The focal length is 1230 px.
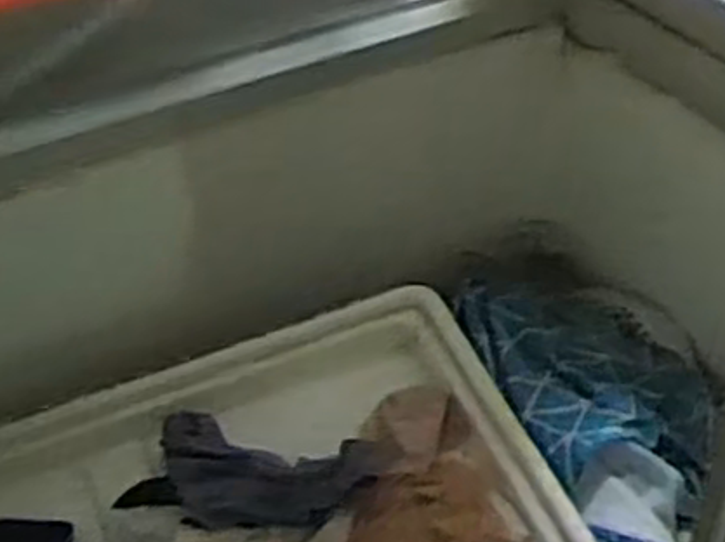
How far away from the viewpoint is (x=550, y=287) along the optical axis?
1.218m

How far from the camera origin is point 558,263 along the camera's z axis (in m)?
1.259

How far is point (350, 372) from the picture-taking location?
1.036 meters

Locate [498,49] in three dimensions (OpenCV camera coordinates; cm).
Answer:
(12.7, -20.7, 117.1)

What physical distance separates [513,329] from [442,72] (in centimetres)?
25.3

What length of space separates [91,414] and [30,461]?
62 millimetres

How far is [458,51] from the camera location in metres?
1.160

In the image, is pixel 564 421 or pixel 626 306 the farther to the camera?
pixel 626 306

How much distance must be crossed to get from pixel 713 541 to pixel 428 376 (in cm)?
53.5

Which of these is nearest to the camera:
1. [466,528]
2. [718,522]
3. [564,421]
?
[718,522]

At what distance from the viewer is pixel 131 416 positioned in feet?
3.299

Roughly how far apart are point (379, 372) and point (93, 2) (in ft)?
1.227

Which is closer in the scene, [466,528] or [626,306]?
[466,528]

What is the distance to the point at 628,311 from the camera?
3.824 feet

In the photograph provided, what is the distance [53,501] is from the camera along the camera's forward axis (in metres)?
0.957

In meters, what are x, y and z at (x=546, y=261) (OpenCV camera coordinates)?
(0.188, -0.009, 1.260)

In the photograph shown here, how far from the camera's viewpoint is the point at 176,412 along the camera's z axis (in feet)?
3.308

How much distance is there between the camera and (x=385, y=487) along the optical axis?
2.923ft

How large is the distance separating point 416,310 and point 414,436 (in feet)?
0.405

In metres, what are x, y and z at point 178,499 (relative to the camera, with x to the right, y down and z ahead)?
(-0.139, 0.173, 0.917)

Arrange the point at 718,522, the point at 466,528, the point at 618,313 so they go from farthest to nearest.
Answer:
the point at 618,313
the point at 466,528
the point at 718,522

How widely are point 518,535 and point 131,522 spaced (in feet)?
0.947

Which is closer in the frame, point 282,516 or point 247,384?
point 282,516
